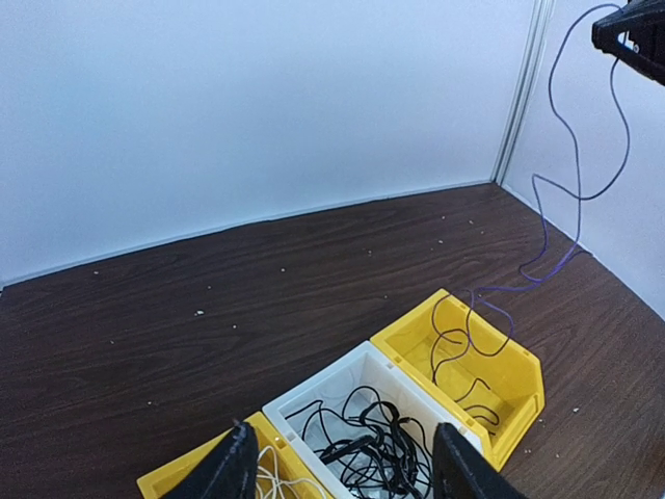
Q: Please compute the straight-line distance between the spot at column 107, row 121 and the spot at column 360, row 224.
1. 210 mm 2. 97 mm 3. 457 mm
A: 3.
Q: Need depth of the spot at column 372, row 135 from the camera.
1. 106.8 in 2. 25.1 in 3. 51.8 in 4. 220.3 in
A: 2.
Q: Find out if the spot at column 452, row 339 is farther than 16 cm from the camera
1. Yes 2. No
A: 1.
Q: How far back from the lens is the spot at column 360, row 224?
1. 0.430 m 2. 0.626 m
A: 2.
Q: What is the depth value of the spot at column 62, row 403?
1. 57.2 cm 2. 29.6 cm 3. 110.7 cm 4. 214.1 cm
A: 2.
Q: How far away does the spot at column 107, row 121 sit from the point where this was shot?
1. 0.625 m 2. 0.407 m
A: 2.
